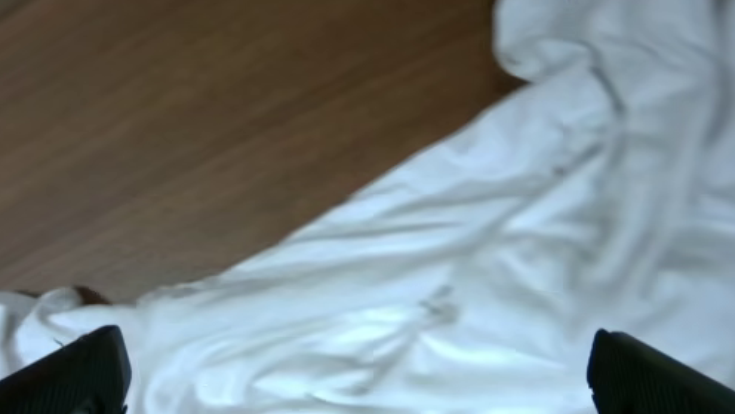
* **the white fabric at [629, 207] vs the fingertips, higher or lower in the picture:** higher
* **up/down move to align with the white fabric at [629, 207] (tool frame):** 4.3 cm down
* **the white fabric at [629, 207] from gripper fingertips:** 19.7 cm
